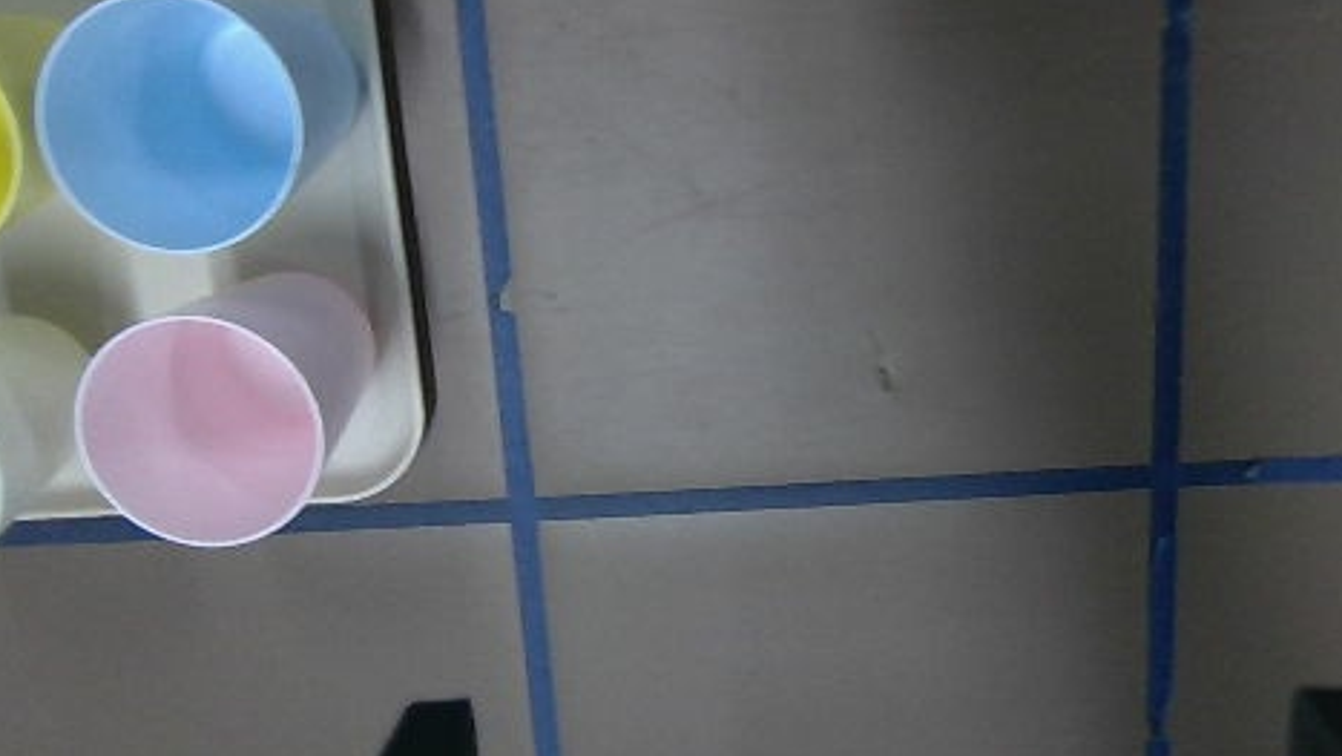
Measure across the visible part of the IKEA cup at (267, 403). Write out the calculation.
True span ≈ 9.5 cm
Edges: (90, 473), (376, 361)
Span in the image = √((376 - 90)² + (473 - 361)²) = 307 px
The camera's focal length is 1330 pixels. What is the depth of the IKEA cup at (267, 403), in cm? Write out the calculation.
Depth = focal length · true span / span in the image = 1330 · 9.5 / 307 = 41.2 cm
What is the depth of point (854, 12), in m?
0.449
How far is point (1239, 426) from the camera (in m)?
0.487
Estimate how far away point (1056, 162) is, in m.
0.461
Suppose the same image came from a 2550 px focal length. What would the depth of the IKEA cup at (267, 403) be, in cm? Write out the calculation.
Depth = focal length · true span / span in the image = 2550 · 9.5 / 307 = 78.9 cm
